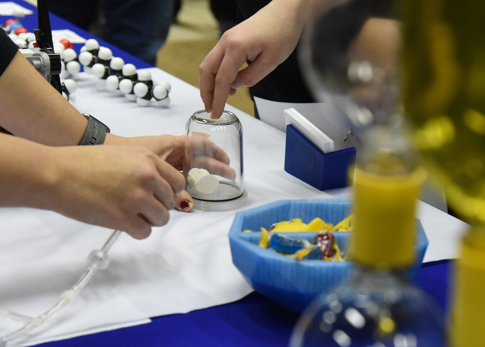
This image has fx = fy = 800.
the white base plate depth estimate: 934 millimeters
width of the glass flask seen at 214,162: 73 millimeters
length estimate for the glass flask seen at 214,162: 118 millimeters
